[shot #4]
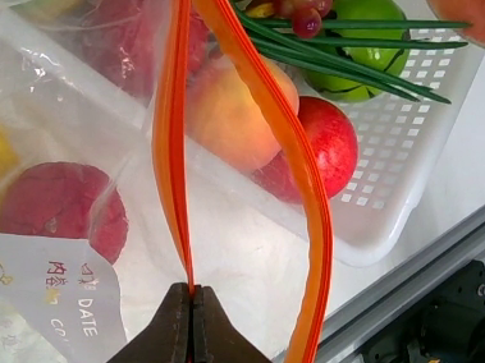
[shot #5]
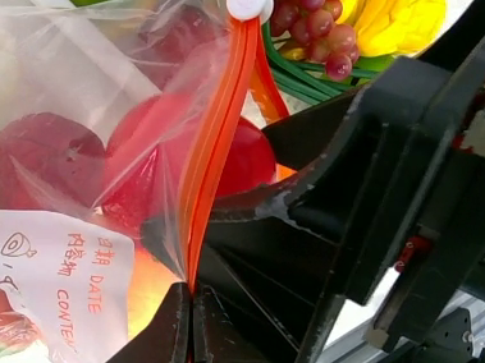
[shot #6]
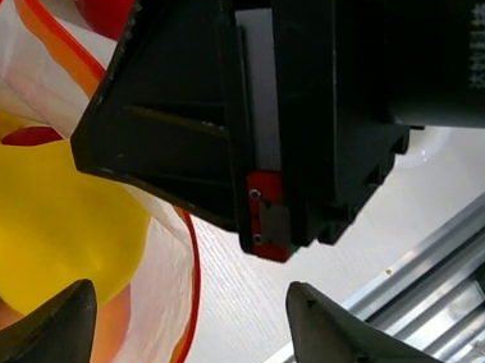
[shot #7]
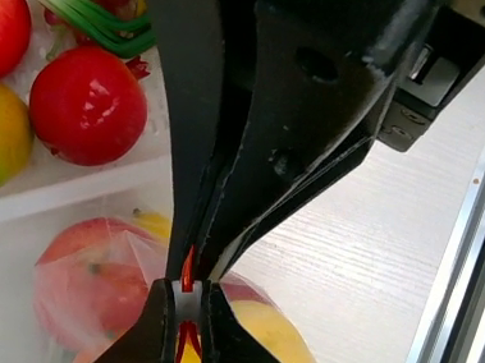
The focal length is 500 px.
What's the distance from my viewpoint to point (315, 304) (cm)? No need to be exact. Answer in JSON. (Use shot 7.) {"result_cm": 38}
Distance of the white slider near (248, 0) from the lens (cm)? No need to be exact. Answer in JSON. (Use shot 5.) {"result_cm": 18}
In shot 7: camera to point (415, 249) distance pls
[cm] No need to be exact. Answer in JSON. {"result_cm": 40}
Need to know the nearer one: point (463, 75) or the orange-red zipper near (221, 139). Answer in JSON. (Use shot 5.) {"result": "point (463, 75)"}
